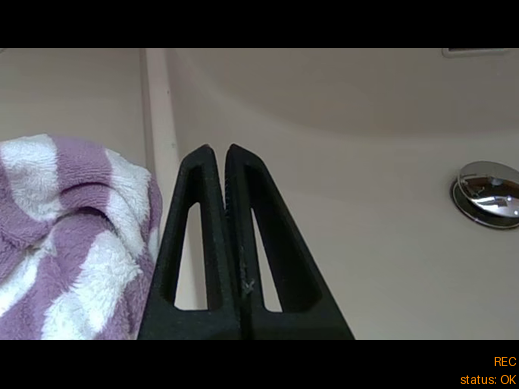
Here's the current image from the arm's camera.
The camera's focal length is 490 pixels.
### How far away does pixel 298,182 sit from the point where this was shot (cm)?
44 centimeters.

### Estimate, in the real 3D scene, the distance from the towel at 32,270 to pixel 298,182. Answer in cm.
26 centimeters.

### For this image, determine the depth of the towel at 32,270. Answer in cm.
23 centimeters.

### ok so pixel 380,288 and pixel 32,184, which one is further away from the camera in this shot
Pixel 380,288.

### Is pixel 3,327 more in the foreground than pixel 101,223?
Yes.

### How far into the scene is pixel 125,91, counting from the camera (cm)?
43 centimeters.

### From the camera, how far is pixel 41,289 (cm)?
22 centimeters.

